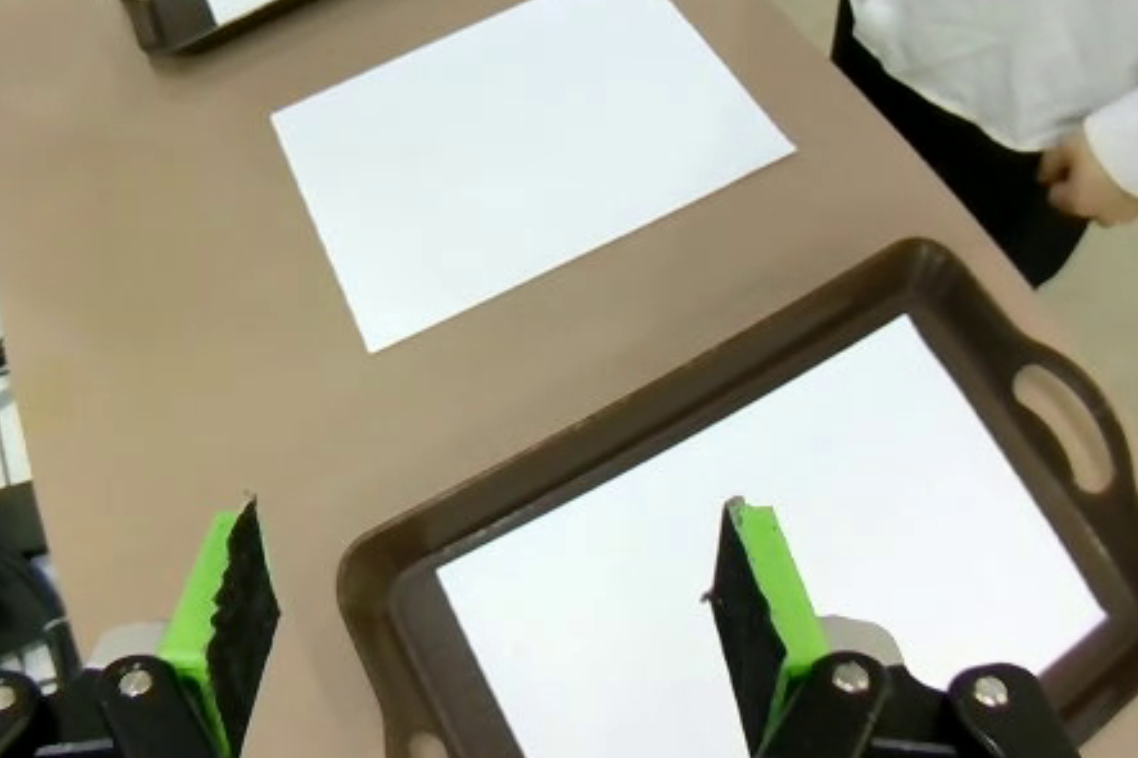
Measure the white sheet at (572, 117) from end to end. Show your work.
Real size ≈ 29.4 cm
Endpoints: (319, 235), (713, 53)
Size in the image = √((713 - 319)² + (235 - 53)²) = 434 px
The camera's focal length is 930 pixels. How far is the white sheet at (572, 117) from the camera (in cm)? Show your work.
Depth = focal length · real size / size in the image = 930 · 29.4 / 434 = 63.0 cm
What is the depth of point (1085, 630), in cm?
38.5
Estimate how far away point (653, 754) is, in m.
0.402
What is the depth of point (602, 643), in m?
0.434
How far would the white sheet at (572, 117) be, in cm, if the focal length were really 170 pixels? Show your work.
Depth = focal length · real size / size in the image = 170 · 29.4 / 434 = 11.5 cm
